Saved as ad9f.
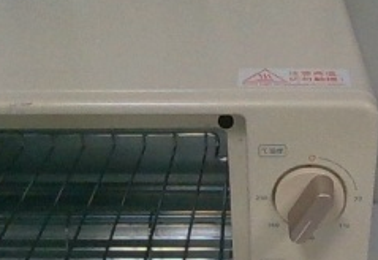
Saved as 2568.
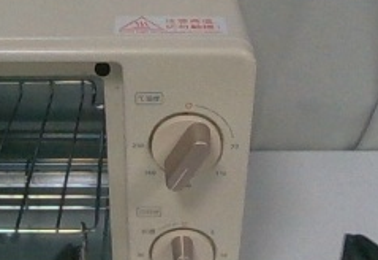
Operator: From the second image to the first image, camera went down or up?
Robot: up
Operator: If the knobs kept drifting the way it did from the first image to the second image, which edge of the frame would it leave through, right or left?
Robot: left
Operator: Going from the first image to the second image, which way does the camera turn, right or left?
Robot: right
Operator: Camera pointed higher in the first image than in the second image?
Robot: yes
